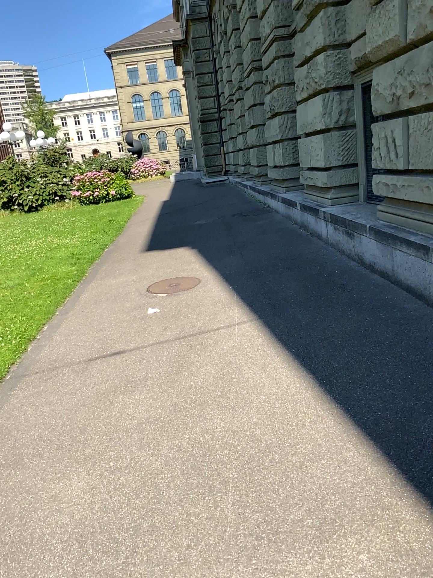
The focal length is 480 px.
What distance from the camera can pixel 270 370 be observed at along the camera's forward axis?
3.30 meters

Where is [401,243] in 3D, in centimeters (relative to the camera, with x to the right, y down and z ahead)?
(172, -36, 446)

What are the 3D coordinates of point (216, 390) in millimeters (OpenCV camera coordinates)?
(7, 700, 3129)

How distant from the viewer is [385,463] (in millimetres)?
2205

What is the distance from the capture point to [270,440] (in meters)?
2.53

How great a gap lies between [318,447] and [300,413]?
0.33m

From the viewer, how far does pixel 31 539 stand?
2084 millimetres

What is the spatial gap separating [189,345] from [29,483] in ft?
5.60

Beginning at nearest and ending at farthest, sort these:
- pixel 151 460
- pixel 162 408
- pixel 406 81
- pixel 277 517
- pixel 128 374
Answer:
pixel 277 517
pixel 151 460
pixel 162 408
pixel 128 374
pixel 406 81

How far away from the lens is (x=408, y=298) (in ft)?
13.6

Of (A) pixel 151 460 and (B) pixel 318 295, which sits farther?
(B) pixel 318 295

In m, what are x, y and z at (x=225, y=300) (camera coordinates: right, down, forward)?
(0.10, 0.18, 4.84)

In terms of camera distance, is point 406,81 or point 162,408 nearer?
point 162,408

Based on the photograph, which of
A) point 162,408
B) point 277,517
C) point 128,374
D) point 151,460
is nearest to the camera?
point 277,517

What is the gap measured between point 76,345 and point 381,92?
3.64 meters

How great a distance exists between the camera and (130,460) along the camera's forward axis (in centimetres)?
253

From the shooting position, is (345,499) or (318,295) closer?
(345,499)

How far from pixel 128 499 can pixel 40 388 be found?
154cm

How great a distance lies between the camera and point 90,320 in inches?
189

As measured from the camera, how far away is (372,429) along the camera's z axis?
246cm

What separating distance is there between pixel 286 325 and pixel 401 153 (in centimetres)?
191

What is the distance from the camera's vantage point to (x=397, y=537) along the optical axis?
182cm

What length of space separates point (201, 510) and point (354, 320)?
2220mm
